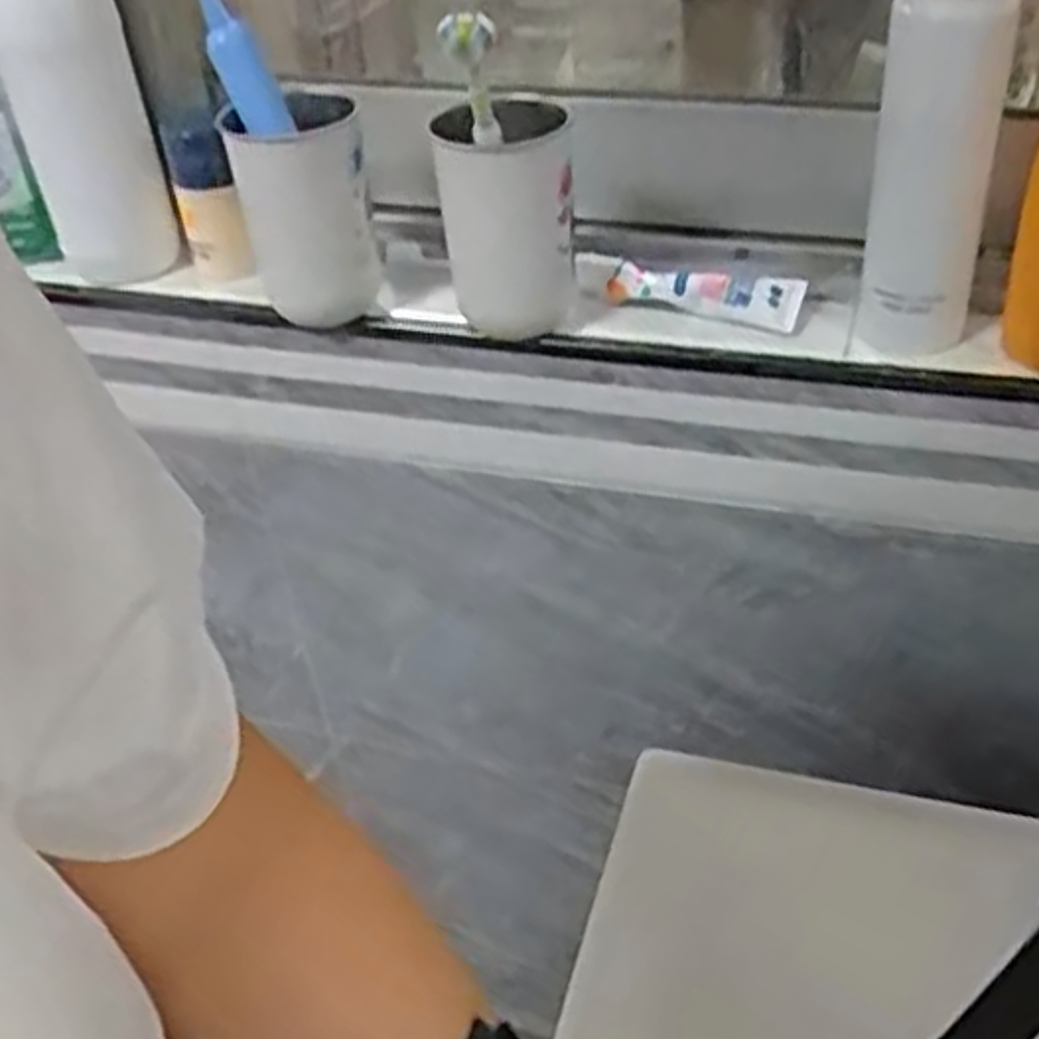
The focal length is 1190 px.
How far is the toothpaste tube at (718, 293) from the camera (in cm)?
74.2
